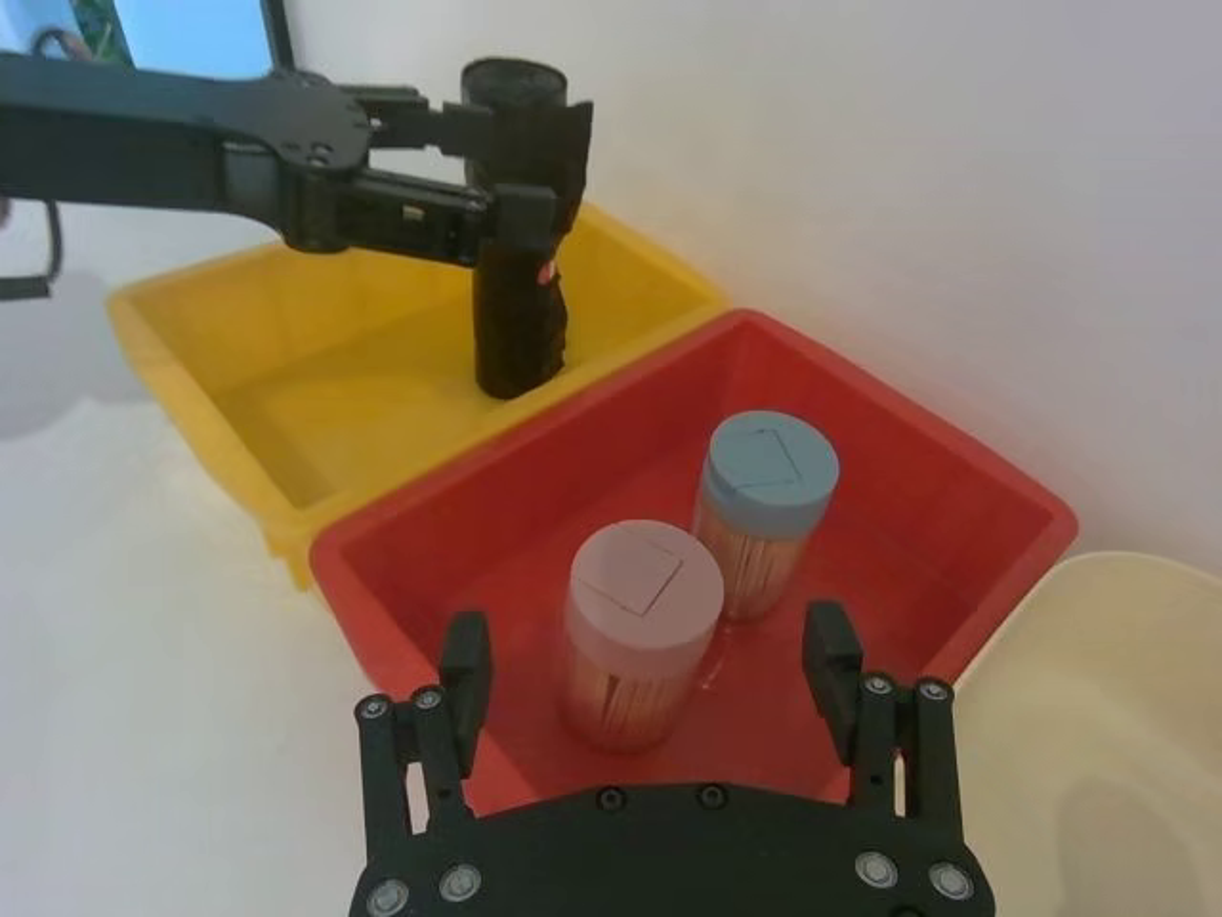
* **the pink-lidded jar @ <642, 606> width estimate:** 4.5 centimeters.
